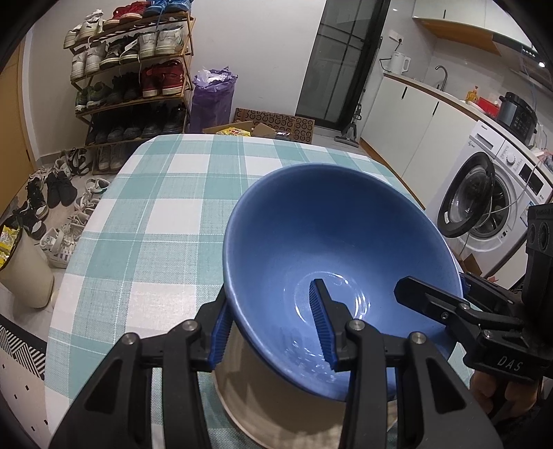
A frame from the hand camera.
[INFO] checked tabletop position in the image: column 145, row 221
